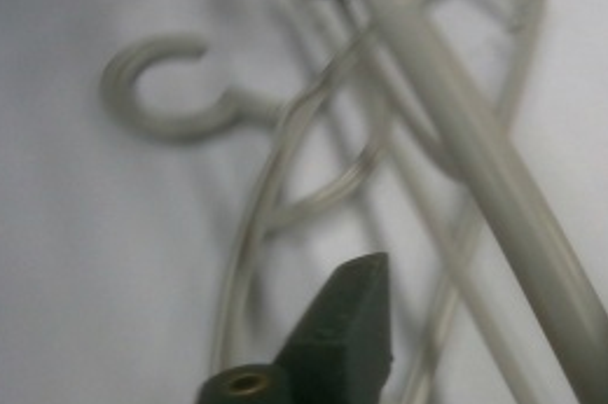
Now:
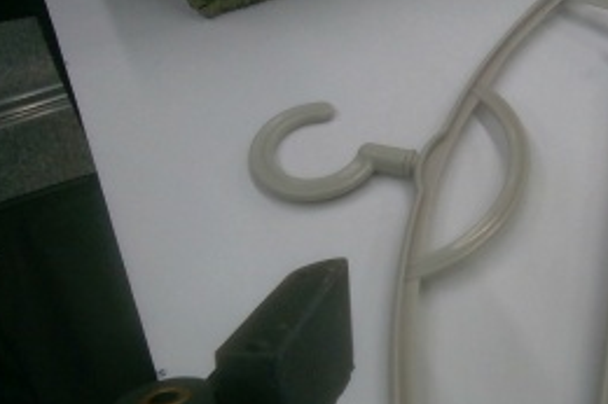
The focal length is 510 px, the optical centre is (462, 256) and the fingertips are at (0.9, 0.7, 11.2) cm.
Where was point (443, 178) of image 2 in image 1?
[305, 135]
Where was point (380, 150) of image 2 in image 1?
[246, 96]
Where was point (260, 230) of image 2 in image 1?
[108, 161]
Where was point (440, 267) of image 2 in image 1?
[289, 221]
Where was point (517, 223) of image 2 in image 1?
[370, 188]
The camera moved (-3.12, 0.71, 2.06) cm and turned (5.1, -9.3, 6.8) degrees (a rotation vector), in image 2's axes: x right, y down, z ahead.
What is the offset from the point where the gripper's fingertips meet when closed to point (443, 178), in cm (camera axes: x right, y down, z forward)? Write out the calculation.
In image 1: (305, 135)
Lens distortion: small
Without the rotation = (305, 135) rotated by (-5.1, 9.3, -6.8) degrees = (384, 199)
Shift in x = 384 - 443 = -59 px
Pixels from centre = 384 - 462 = -78 px
Depth = (focal length * move right - pixels from centre * move ahead) / shift = (510 * (-3.12) - (-78) * 2.06) / (-59) = (-1591.2 - (-160.68)) / (-59) = -1430.52 / (-59) = 24.2 cm
Right of the camera = (x - centre x) * depth / focal length = (443 - 462) * 24.2 / 510 = -0.9 cm
Down from the camera = (y - centre y) * depth / focal length = (178 - 256) * 24.2 / 510 = -3.7 cm
Offset = (right, down, depth) - fingertips = (-0.9, -3.7, 24.2) - (0.9, 0.7, 11.2) = (-1.8, -4.4, 13.0) cm
Is that point where the fingertips would close? no
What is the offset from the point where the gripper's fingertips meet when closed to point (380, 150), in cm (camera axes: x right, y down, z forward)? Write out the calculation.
In image 1: (246, 96)
Lens distortion: small
Without the rotation = (246, 96) rotated by (-5.1, 9.3, -6.8) degrees = (328, 172)
Shift in x = 328 - 380 = -52 px
Pixels from centre = 328 - 462 = -134 px
Depth = (focal length * move right - pixels from centre * move ahead) / shift = (510 * (-3.12) - (-134) * 2.06) / (-52) = (-1591.2 - (-276.04)) / (-52) = -1315.16 / (-52) = 25.3 cm
Right of the camera = (x - centre x) * depth / focal length = (380 - 462) * 25.3 / 510 = -4.1 cm
Down from the camera = (y - centre y) * depth / focal length = (150 - 256) * 25.3 / 510 = -5.3 cm
Offset = (right, down, depth) - fingertips = (-4.1, -5.3, 25.3) - (0.9, 0.7, 11.2) = (-5.0, -6.0, 14.1) cm
Is that point where the fingertips would close? no
